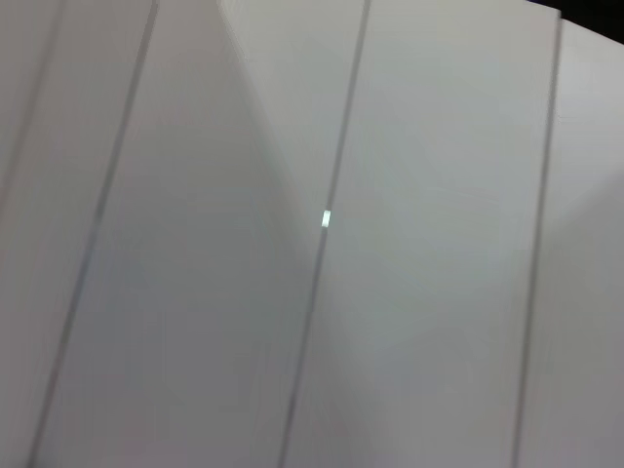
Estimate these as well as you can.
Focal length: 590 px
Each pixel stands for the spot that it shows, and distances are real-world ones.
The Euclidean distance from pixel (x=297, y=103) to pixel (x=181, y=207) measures 16.5 centimetres.
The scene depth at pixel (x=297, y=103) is 62.5 centimetres.
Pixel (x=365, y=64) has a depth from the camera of 65.4 centimetres.
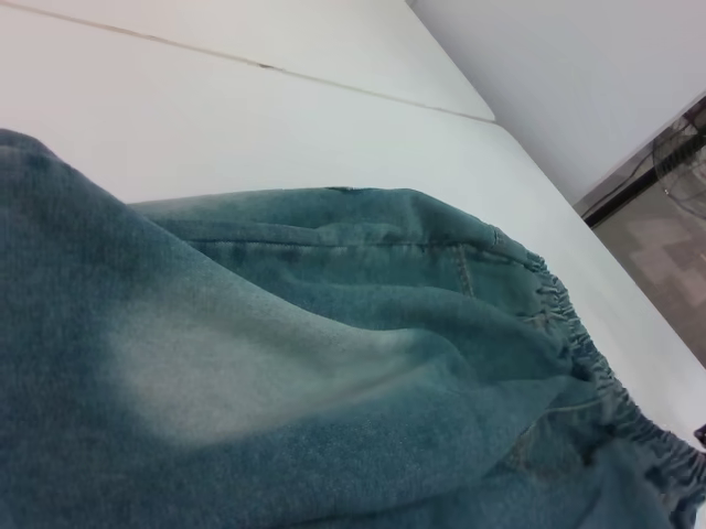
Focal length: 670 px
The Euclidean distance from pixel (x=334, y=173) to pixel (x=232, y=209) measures 17.0 centimetres.
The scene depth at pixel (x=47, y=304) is 25.2 centimetres.
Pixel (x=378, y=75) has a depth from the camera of 70.7 centimetres.
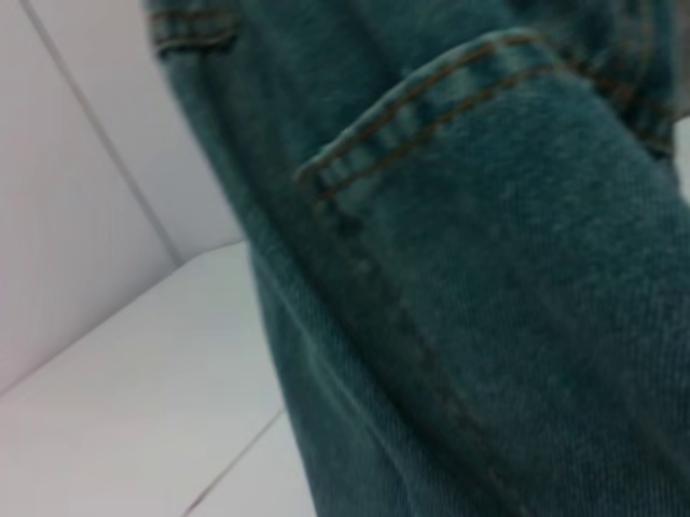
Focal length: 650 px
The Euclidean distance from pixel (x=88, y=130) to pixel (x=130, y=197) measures 11.6 centimetres.
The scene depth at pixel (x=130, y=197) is 104.0 centimetres.
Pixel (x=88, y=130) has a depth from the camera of 99.9 centimetres.
